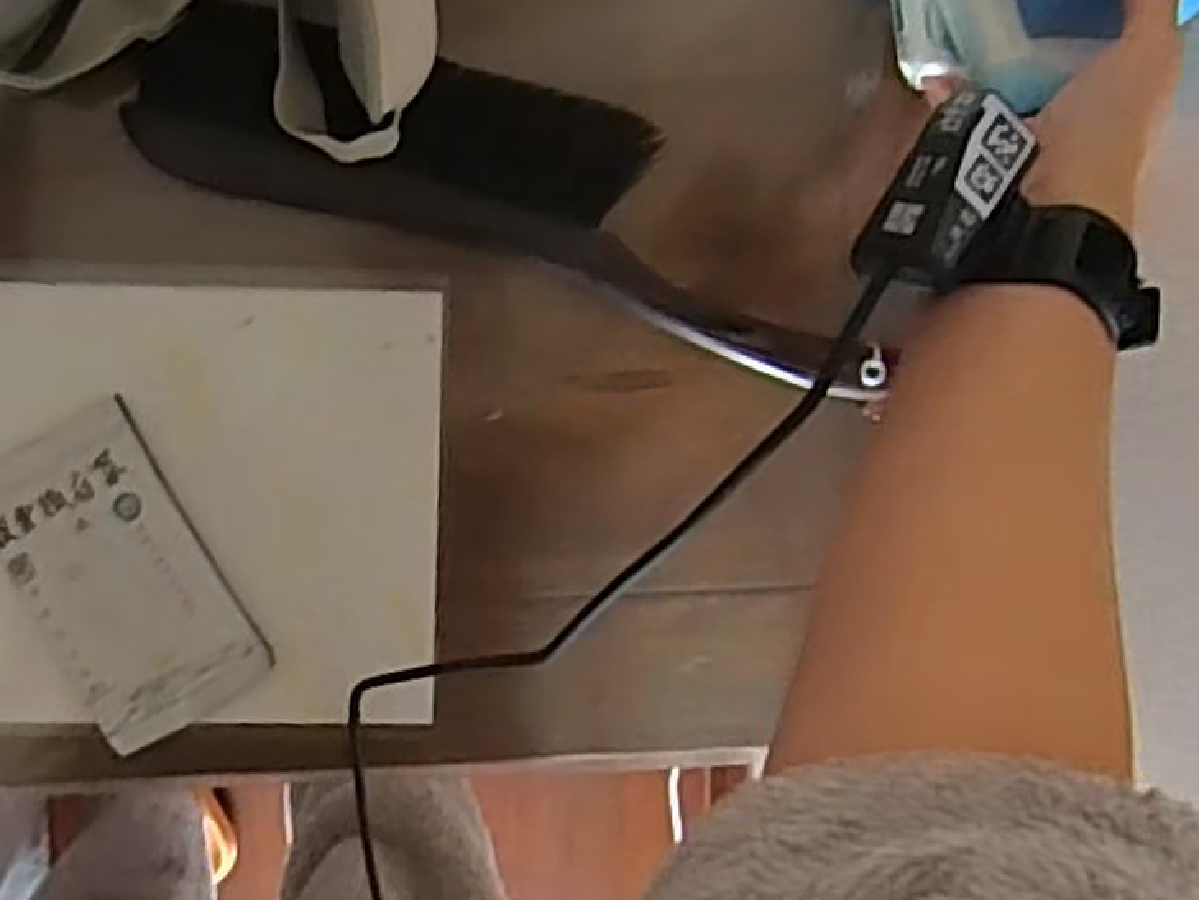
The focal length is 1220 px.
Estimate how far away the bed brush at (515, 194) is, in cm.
54.5
